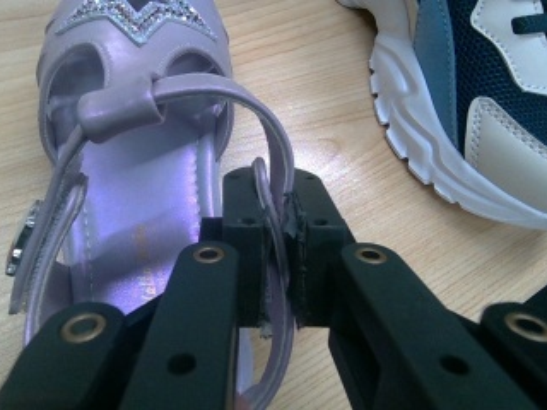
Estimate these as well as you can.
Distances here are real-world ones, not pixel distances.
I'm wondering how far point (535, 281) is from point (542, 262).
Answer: I'd say 0.4 inches.
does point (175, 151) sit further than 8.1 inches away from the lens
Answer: Nope
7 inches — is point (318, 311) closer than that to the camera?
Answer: Yep
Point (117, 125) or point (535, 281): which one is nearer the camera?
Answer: That's point (117, 125).
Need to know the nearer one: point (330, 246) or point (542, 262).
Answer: Point (330, 246) is the nearer one.
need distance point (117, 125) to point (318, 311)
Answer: About 2.4 inches.
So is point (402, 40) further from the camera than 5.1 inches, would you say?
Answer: Yep
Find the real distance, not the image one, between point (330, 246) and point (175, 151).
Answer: The distance is about 2.7 inches.
